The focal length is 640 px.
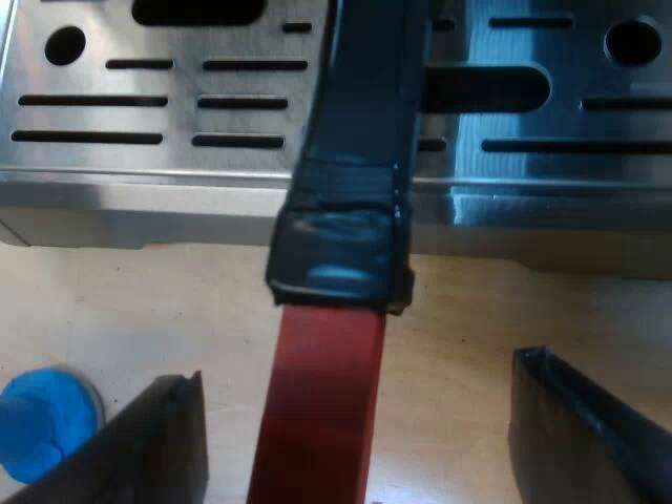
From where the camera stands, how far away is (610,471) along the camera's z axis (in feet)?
0.266

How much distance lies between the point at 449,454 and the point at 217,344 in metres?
0.112

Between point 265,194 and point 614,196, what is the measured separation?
0.405 feet

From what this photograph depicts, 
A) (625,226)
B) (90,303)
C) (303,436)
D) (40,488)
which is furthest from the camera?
(90,303)

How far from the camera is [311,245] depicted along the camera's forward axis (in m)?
0.123

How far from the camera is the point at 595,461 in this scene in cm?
8.5

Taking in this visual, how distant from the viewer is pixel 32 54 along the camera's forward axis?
0.270 meters

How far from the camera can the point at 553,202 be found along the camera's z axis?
0.222 metres

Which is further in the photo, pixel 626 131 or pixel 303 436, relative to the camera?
pixel 626 131

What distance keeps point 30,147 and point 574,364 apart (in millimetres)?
237

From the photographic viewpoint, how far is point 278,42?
251mm

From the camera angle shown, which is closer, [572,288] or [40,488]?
[40,488]

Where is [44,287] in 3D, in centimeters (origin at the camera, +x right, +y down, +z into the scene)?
(-14.5, 1.1, 31.3)

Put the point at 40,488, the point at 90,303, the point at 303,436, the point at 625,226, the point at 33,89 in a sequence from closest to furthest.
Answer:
1. the point at 40,488
2. the point at 303,436
3. the point at 625,226
4. the point at 33,89
5. the point at 90,303

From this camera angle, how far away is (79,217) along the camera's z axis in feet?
0.868

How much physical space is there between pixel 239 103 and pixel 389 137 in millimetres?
138

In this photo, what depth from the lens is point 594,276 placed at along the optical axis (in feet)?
0.879

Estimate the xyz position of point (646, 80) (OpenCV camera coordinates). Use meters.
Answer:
(0.103, -0.063, 0.222)

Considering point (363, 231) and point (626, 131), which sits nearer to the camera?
point (363, 231)

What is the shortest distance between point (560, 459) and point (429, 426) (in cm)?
17.6

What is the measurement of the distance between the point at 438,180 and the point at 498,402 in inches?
3.91

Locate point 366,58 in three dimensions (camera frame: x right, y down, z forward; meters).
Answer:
(0.004, -0.042, 0.132)

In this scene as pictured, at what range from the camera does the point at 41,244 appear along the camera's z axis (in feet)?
0.963
